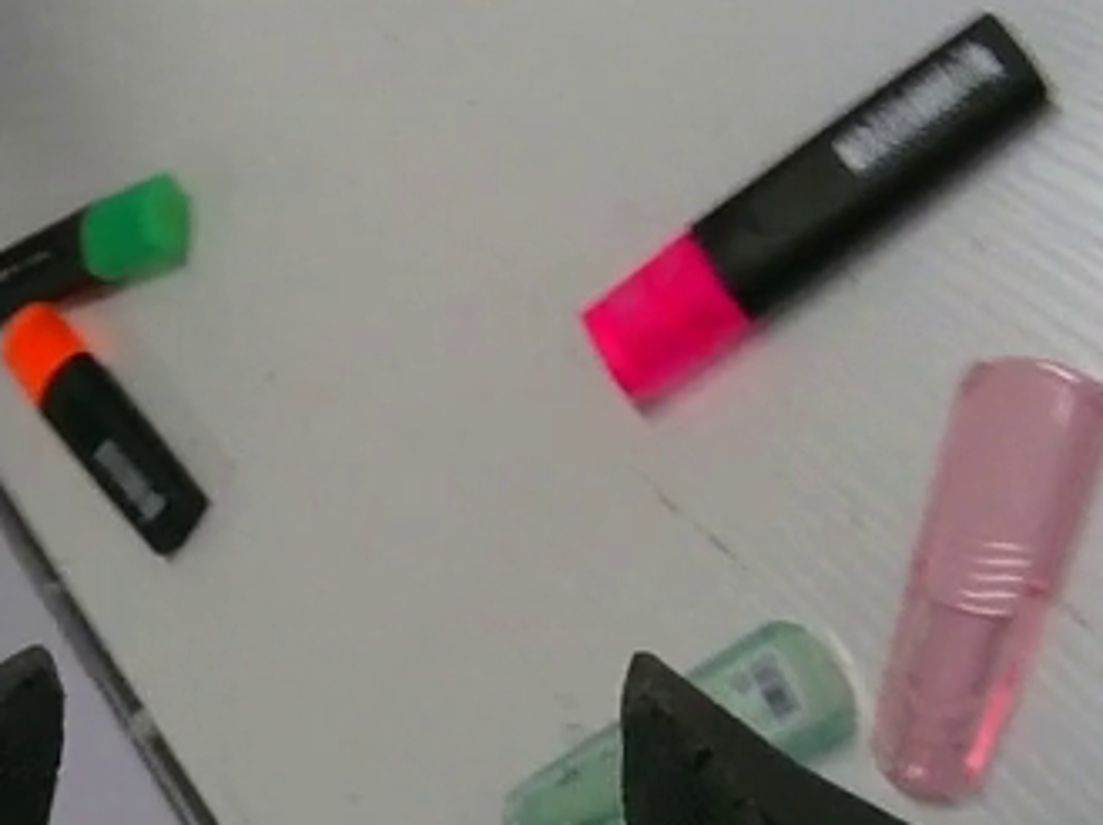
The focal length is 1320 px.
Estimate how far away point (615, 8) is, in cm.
32.6
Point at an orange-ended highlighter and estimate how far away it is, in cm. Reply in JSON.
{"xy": [82, 400], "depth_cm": 41.0}
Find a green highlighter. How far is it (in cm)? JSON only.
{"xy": [782, 682], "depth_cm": 26.6}
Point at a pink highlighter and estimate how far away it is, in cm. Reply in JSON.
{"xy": [1030, 430], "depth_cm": 24.3}
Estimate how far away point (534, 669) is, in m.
0.317
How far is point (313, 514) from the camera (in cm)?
36.6
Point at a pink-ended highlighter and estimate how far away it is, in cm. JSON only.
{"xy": [769, 246], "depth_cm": 27.7}
